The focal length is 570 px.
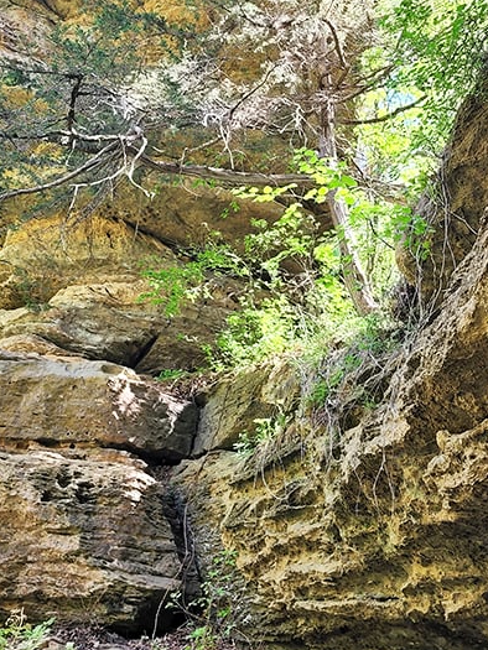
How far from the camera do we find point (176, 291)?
759 cm

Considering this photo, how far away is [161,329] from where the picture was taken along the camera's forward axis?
857 cm

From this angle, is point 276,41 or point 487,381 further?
point 276,41

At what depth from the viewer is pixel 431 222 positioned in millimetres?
3512

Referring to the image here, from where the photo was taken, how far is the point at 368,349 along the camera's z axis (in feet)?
13.6

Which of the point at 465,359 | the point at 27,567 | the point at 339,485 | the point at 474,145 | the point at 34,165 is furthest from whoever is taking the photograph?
the point at 34,165

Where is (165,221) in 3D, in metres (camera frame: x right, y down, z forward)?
(-1.30, -1.76, 9.42)

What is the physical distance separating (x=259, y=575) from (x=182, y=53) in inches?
241

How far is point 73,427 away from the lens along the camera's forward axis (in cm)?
656

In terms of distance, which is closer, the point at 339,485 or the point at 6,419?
the point at 339,485

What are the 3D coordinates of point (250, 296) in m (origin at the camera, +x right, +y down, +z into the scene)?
(0.11, -0.43, 7.93)

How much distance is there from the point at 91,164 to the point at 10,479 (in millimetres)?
3109

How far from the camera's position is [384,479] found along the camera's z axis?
12.1 ft

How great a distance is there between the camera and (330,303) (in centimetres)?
643

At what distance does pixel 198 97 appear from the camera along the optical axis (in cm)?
683

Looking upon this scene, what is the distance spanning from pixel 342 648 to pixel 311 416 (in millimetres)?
1765

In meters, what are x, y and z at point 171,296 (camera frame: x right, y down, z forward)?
(-0.95, -0.42, 7.71)

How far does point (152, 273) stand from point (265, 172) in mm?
2270

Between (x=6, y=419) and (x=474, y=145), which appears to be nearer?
(x=474, y=145)

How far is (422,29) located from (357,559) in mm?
3918

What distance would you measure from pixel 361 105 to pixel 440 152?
4669 mm

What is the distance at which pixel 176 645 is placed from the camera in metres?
5.50

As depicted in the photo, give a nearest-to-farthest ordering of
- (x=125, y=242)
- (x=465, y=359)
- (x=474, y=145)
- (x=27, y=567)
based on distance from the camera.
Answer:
(x=465, y=359) → (x=474, y=145) → (x=27, y=567) → (x=125, y=242)
